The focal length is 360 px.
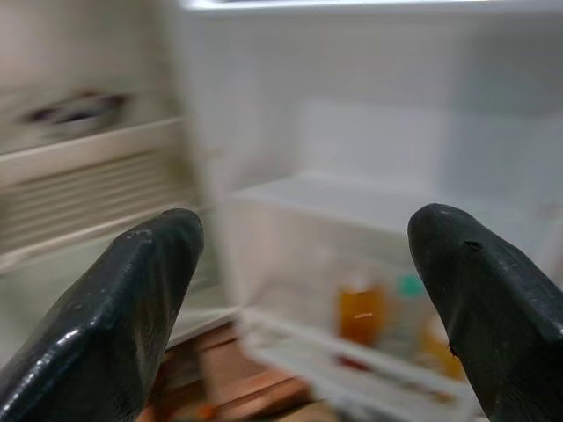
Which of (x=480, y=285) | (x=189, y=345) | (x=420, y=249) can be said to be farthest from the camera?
(x=189, y=345)

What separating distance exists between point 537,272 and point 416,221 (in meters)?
0.039

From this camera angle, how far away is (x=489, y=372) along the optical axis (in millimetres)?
69

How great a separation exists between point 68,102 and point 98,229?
0.383 m

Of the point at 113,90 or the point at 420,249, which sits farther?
the point at 113,90

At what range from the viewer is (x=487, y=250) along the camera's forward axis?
6.9 cm

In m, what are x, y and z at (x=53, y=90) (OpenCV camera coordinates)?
(-0.552, -0.285, 0.856)

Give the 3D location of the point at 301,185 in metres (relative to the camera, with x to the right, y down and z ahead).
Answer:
(0.021, -0.029, 0.451)

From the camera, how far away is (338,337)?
0.568m

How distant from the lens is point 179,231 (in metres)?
0.085

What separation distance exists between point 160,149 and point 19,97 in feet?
1.084

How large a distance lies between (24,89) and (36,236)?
0.412 metres

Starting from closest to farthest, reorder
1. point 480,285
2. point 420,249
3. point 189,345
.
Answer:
point 480,285 → point 420,249 → point 189,345

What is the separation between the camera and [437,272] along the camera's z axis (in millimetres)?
87

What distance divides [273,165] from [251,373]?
518 millimetres

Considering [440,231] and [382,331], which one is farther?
[382,331]

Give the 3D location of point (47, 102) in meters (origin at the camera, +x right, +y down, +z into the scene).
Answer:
(-0.564, -0.254, 0.851)

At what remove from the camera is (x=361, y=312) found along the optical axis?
523mm

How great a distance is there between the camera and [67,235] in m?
0.660

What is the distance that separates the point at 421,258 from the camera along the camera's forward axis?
0.095 meters

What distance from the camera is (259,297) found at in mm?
601

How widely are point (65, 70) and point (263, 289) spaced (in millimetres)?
723

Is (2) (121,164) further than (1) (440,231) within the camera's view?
Yes
